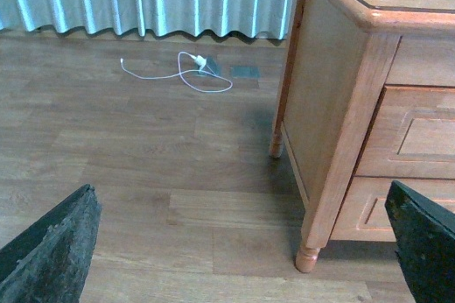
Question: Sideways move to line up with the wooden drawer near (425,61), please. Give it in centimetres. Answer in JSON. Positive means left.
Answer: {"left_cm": -25.4}

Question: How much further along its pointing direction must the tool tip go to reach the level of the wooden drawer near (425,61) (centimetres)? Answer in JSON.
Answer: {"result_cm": 31.7}

